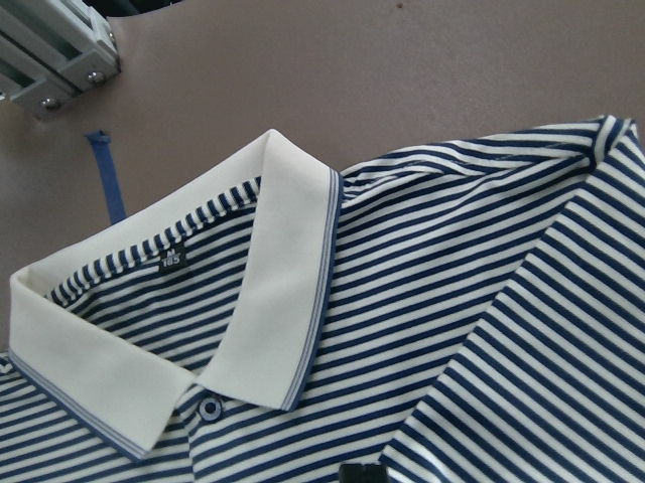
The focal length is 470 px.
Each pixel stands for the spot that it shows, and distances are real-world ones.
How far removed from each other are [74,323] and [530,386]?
0.688 ft

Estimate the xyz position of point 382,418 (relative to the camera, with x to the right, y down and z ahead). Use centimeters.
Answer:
(2.4, 7.4, 19.3)

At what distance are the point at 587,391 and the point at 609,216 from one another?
0.069m

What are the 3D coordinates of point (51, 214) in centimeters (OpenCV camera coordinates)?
(-15.8, -1.5, 27.1)

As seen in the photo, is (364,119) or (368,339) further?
(364,119)

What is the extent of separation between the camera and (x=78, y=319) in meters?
0.231

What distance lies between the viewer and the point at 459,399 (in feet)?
0.614

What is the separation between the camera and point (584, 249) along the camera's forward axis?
0.612ft

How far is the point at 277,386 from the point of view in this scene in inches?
7.98

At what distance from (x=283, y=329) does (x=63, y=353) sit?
113 millimetres

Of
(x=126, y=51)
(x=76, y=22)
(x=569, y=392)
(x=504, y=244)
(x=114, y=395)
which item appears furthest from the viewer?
(x=126, y=51)

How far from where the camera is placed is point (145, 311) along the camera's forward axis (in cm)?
23.2

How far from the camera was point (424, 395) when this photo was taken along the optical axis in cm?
19.1

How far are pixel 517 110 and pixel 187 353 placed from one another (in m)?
0.194

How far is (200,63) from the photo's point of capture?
270 mm

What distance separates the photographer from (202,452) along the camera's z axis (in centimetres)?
20.4

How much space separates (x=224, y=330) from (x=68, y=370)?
80 mm

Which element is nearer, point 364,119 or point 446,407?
point 446,407

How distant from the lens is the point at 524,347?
185mm

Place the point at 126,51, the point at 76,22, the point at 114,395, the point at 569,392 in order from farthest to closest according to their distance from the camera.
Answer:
the point at 126,51, the point at 76,22, the point at 114,395, the point at 569,392

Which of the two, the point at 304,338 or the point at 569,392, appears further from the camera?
the point at 304,338

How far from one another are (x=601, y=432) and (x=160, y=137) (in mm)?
252

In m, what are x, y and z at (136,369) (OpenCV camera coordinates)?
(-0.089, 0.062, 0.222)
